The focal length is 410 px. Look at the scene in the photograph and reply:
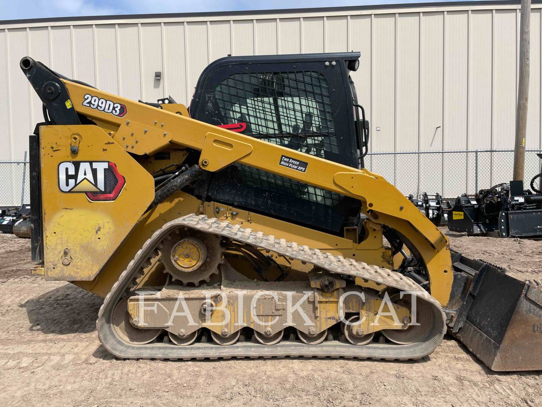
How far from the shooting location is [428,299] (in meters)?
3.06

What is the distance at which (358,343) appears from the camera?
10.6 feet

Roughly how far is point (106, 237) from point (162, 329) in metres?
0.88

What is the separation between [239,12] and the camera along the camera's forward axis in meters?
12.9

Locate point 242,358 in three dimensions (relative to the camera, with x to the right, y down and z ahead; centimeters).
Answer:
(-23, 123, 323)

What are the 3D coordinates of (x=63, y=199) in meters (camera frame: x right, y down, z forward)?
(-1.72, -0.03, 3.39)

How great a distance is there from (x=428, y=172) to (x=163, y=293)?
11340 millimetres

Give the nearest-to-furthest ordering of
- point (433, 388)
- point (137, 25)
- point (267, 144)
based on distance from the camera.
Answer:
point (433, 388) < point (267, 144) < point (137, 25)

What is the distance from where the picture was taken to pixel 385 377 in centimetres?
296

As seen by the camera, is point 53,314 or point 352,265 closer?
point 352,265

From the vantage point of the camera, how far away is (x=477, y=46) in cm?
1268

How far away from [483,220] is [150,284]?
7.97 m

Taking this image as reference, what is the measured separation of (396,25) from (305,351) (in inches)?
478

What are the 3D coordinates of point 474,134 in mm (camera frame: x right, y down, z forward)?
(6428, -2171, 12867)

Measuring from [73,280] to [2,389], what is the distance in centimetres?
89

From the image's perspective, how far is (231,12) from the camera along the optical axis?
42.4ft

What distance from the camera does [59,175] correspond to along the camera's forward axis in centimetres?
338

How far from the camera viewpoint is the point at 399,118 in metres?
12.9

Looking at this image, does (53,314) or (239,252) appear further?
(53,314)

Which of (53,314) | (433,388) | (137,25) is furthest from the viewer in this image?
(137,25)

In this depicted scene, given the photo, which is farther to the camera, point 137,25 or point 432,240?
point 137,25

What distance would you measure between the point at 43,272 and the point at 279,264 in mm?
2030

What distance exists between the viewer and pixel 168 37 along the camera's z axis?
42.5 feet
